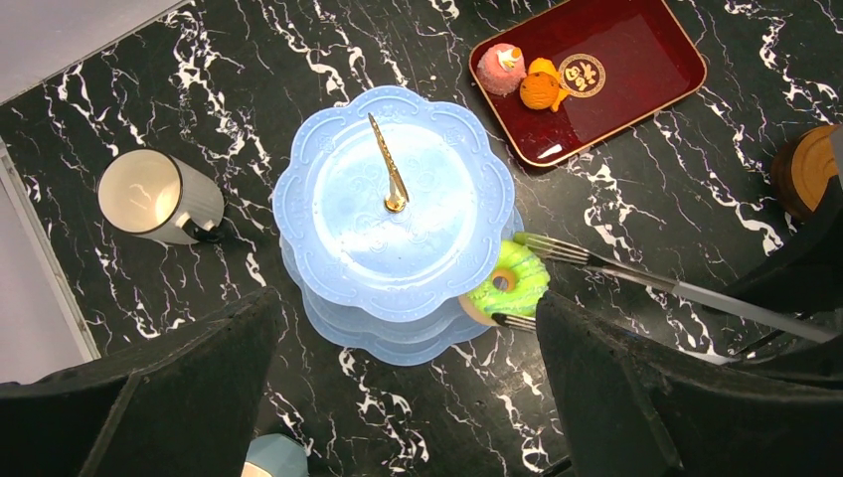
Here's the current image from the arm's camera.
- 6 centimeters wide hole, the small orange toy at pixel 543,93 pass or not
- Yep.
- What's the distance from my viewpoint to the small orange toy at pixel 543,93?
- Estimated at 48.4 centimeters.
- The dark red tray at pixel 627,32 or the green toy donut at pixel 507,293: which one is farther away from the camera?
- The farther one is the dark red tray.
